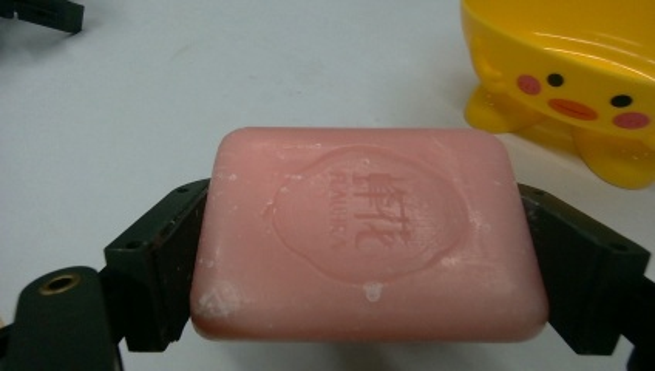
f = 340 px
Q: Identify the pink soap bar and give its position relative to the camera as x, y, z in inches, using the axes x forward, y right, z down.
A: 2.8, 0.3, 0.5
